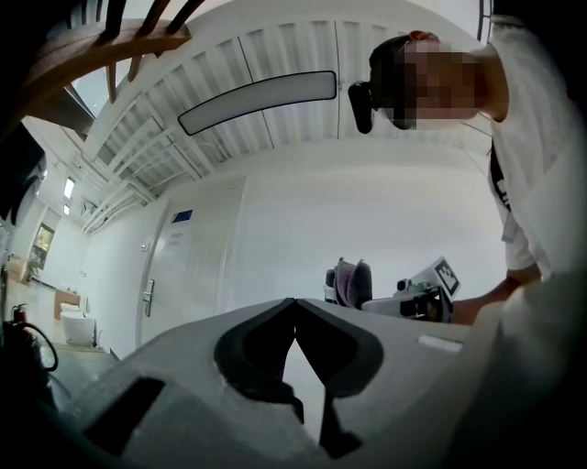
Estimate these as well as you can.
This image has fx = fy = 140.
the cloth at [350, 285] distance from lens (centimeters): 16.7
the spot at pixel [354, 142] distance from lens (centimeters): 129.3
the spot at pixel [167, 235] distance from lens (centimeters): 112.6
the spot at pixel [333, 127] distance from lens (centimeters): 127.8
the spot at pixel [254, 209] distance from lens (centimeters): 105.2
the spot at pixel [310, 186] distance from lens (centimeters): 106.9
